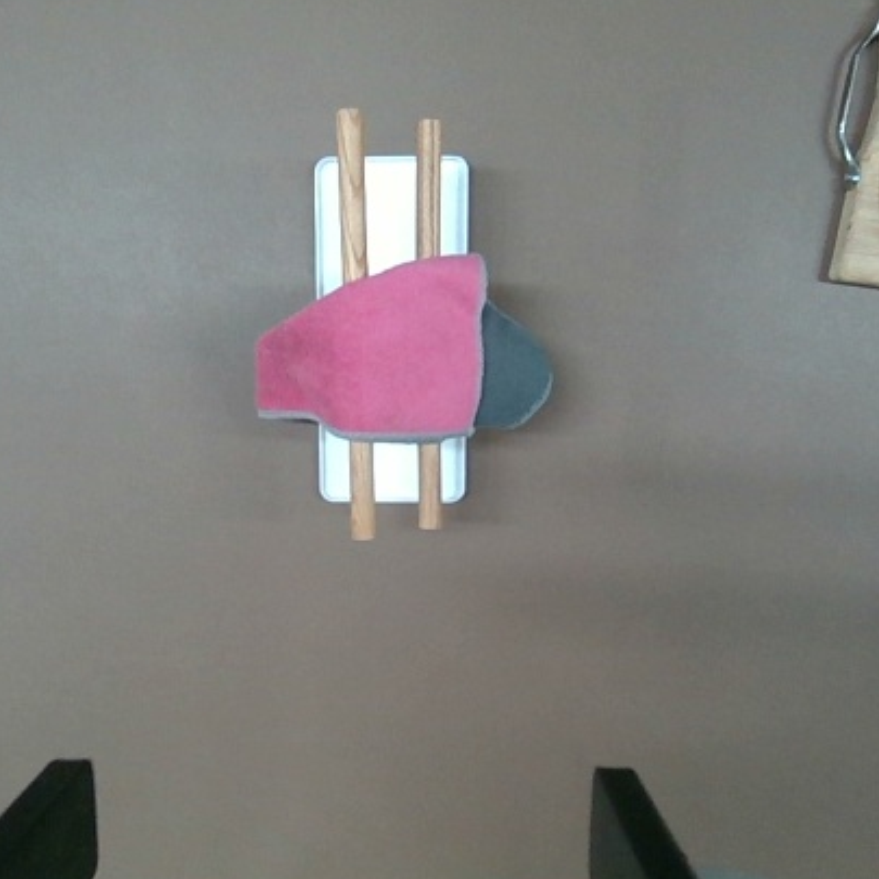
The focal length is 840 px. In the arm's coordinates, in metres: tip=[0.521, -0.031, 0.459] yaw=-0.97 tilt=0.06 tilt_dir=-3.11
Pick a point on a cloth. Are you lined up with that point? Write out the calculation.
Cloth: at (393, 357)
Going straight down, the gripper lands at: (407, 493)
Offset right in the picture ~ -0.003 m
Offset up in the picture ~ 0.095 m
Picture right, in the arm's axes = (cos(yaw), sin(yaw)) = (cos(-0.97), sin(-0.97)) = (0.565, -0.825)
Picture up, in the arm's axes = (-sin(yaw), cos(yaw)) = (0.825, 0.565)
Move = offset right * picture right + offset up * picture up = -0.003 * (0.565, -0.825) + 0.095 * (0.825, 0.565) = (0.077, 0.056) m
Target = tip + move = (0.521, -0.031) + (0.077, 0.056) = (0.598, 0.025) m
Length of the move = sqrt(0.077**2 + 0.056**2) = 0.095 m
Lined up (within 0.02 m)? 0.095 >= 0.02, so no
